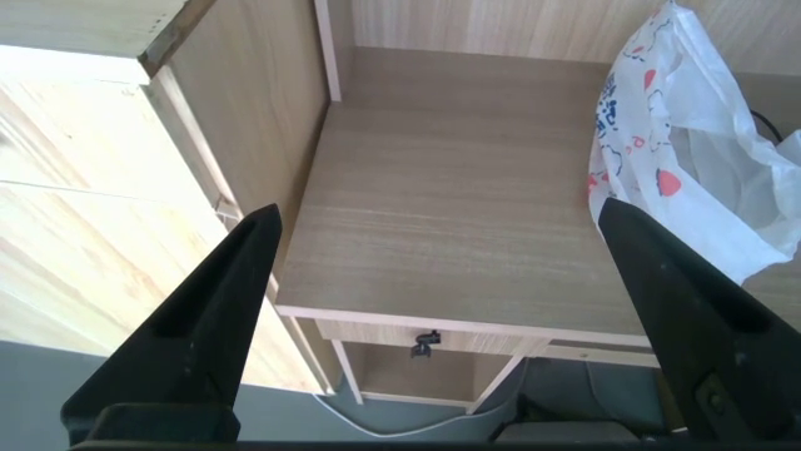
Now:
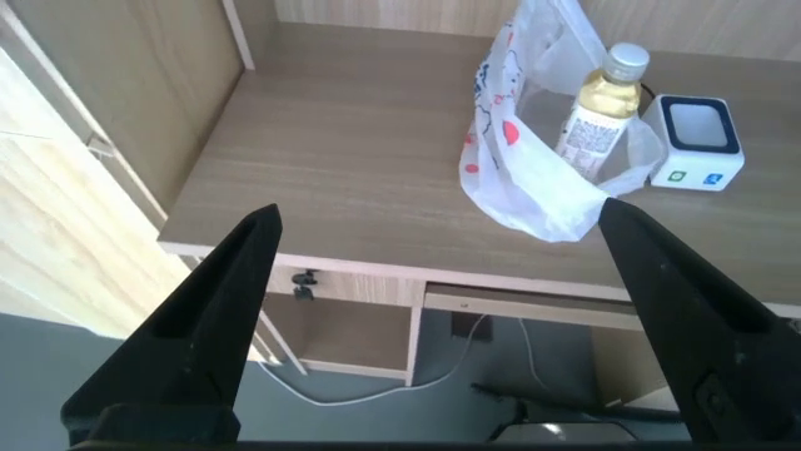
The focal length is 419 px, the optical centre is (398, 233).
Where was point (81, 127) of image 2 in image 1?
[212, 190]
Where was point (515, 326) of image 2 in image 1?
hidden
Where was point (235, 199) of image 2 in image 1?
[351, 254]
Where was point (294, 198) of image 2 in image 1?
[413, 251]
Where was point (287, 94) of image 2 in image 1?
[381, 129]
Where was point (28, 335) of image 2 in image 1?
[67, 366]
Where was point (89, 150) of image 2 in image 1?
[216, 214]
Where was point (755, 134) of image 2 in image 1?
out of view
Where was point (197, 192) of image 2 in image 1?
[307, 245]
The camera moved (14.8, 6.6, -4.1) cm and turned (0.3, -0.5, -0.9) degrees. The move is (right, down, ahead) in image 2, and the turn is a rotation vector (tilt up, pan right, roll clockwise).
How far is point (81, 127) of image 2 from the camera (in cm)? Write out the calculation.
Same point in image 1: (212, 190)
Lens distortion: small
Without the rotation = (212, 190) rotated by (-0.3, 0.5, 0.9) degrees = (217, 190)
Disparity in x = 217 - 81 = 136 px
Pixels from centre = 217 - 398 = -181 px
Depth = (focal length * move right - pixels from centre * move ahead) / disparity = (419 * 14.8 - (-181) * (-4.1)) / 136 = (6201.2 - 742.1) / 136 = 5459.1 / 136 = 40.1 cm
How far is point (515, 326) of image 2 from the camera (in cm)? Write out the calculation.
Same point in image 1: hidden, so can't triangulate
Depth: about 116.4 cm
